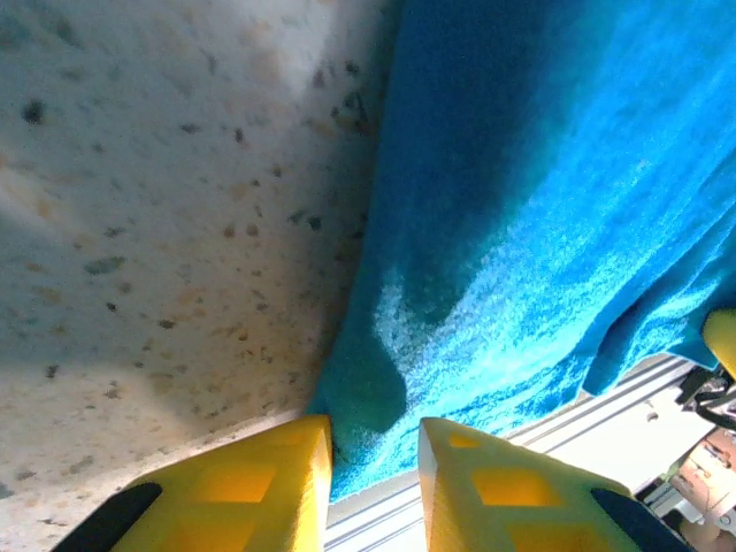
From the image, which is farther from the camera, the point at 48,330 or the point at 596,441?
the point at 596,441

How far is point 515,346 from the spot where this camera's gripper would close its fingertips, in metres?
0.04

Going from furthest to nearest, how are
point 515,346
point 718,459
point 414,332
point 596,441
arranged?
point 718,459 > point 596,441 > point 515,346 > point 414,332

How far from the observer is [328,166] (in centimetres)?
6.5

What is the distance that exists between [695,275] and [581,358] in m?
0.04

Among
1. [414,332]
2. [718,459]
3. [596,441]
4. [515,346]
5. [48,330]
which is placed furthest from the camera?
[718,459]

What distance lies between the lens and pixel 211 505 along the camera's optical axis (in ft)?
0.19

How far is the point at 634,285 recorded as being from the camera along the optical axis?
12.6cm

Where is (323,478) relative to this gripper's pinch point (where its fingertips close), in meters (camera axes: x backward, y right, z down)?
(0.011, -0.009, 0.003)

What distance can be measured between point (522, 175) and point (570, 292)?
50 millimetres

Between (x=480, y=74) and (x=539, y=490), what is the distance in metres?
0.06

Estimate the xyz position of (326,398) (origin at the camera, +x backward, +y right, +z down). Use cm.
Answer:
(-9.5, -0.9, 2.6)

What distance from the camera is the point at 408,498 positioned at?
0.592ft

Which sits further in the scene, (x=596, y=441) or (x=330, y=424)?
(x=596, y=441)

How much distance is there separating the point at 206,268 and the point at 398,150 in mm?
33

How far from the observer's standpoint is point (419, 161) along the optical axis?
0.07 m

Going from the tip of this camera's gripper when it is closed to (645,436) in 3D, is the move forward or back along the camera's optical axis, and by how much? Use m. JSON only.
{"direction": "forward", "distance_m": 0.289}

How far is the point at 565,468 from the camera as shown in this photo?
6.8 cm

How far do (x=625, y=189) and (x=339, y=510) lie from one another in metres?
0.13

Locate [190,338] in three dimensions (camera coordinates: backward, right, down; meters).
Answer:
(-0.072, -0.029, 0.010)

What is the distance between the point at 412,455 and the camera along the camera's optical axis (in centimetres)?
12.1

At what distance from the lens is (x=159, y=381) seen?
7.5 cm

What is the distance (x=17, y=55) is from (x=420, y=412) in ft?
0.30

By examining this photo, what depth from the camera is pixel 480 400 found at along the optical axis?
12.2 cm

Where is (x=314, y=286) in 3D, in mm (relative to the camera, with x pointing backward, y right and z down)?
(-79, -9, 2)

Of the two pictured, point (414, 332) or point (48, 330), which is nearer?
point (48, 330)

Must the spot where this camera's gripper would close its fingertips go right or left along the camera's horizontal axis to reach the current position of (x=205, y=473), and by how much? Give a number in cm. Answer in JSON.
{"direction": "left", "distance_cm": 2.6}
